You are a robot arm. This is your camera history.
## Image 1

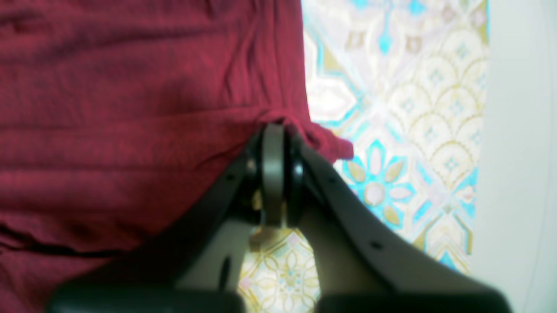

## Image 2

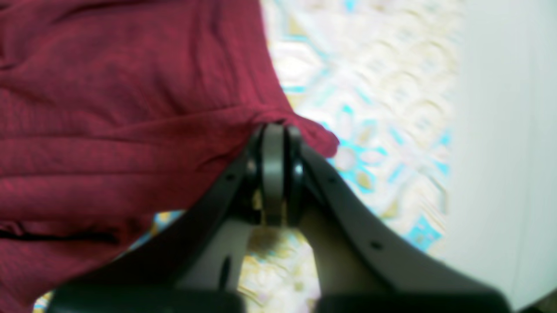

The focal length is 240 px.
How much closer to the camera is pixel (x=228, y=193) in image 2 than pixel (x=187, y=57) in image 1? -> 5.7 cm
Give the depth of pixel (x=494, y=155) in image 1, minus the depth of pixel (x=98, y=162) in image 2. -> 5.7 cm
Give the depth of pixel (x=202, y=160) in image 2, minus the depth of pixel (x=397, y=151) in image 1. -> -3.8 cm
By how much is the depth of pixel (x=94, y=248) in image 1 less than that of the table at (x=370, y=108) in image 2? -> 3.9 cm
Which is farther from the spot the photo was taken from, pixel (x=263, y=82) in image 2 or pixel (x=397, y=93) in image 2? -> Pixel (x=397, y=93) in image 2
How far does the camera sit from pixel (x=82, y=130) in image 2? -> 12.6 cm
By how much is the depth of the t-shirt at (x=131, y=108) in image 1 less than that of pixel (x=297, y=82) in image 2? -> 2.7 cm
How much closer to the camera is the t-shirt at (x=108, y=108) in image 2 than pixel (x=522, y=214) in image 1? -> 6.6 cm
